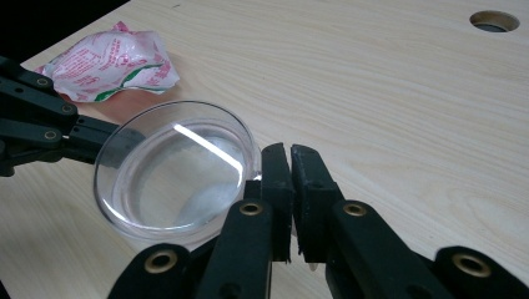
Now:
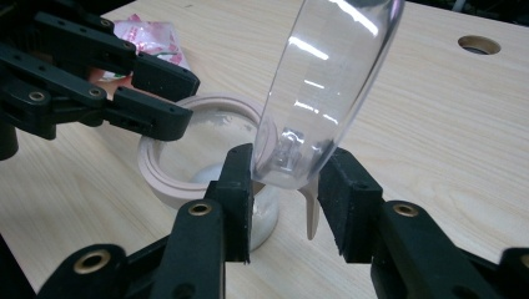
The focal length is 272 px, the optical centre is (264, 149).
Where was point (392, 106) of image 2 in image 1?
[398, 102]
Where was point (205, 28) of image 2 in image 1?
[194, 29]
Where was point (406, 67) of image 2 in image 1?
[412, 56]
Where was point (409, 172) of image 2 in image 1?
[421, 178]
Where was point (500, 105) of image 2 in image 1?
[522, 91]
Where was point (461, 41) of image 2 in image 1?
[473, 19]
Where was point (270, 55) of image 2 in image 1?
[263, 54]
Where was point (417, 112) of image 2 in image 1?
[426, 107]
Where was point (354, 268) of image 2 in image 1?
hidden
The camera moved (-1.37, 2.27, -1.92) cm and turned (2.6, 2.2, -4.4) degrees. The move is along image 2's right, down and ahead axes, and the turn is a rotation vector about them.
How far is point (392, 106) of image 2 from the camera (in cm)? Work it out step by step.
Same point in image 1: (398, 102)
Lens distortion: small
With the camera's turn undone = (398, 102) rotated by (-2.6, -2.2, 4.4) degrees = (387, 125)
Disparity in y = 125 - 106 = 19 px
Pixels from centre = 125 - 149 = -24 px
Depth = (focal length × move down - pixels from centre × move ahead) / disparity = (272 × 2.27 - (-24) × (-1.92)) / 19 = (617.44 - 46.08) / 19 = 571.36 / 19 = 30.1 cm
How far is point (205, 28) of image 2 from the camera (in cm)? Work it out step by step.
Same point in image 1: (194, 29)
Lens distortion: small
With the camera's turn undone = (194, 29) rotated by (-2.6, -2.2, 4.4) degrees = (193, 37)
Disparity in x = 193 - 205 = -12 px
Pixels from centre = 193 - 264 = -71 px
Depth = (focal length × move right - pixels from centre × move ahead) / disparity = (272 × (-1.37) - (-71) × (-1.92)) / (-12) = (-372.64 - 136.32) / (-12) = -508.96 / (-12) = 42.4 cm
